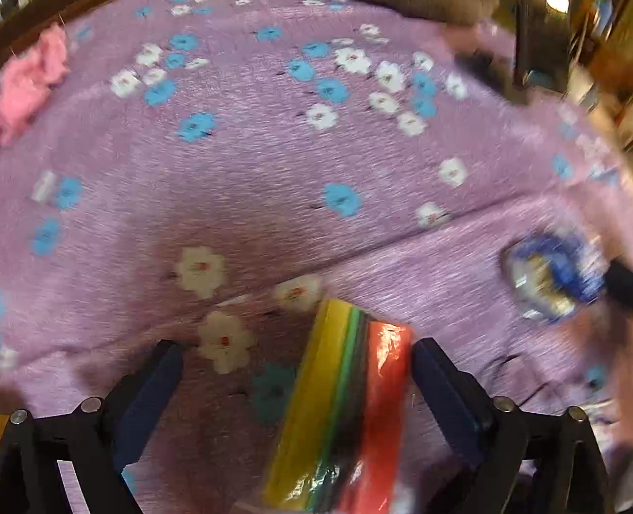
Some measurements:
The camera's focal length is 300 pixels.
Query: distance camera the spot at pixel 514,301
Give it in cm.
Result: 12.1 cm
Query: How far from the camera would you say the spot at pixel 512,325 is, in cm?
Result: 11.7 cm
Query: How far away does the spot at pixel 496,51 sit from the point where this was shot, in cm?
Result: 22.4 cm
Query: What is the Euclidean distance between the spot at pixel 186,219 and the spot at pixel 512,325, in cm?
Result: 15.6 cm
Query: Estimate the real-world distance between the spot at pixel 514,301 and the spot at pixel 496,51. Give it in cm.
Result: 27.9 cm
